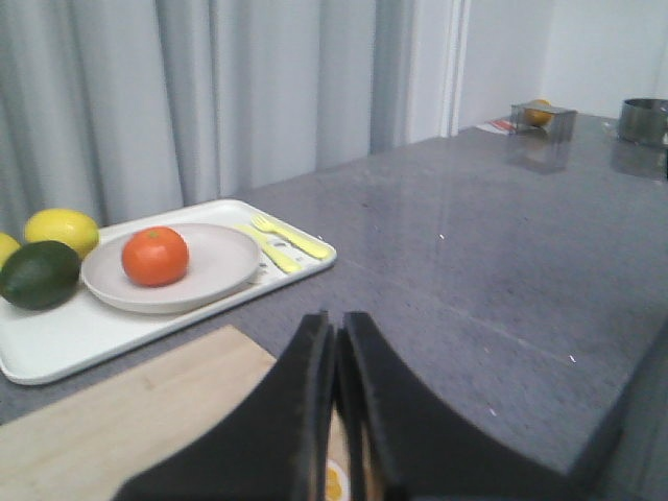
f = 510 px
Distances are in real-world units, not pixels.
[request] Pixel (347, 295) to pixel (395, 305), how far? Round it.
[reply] Going straight from pixel (347, 295) to pixel (395, 305) covers 6 centimetres.
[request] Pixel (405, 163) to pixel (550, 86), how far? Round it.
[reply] Going straight from pixel (405, 163) to pixel (550, 86) covers 76 centimetres.
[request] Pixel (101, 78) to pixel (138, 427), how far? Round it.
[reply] Going straight from pixel (101, 78) to pixel (138, 427) covers 51 centimetres.
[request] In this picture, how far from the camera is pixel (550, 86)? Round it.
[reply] Pixel (550, 86) is at a depth of 157 centimetres.
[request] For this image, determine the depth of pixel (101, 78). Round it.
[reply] The z-distance from the camera to pixel (101, 78) is 70 centimetres.
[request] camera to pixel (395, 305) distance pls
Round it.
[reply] Relative to the camera, pixel (395, 305) sits at a depth of 57 centimetres.
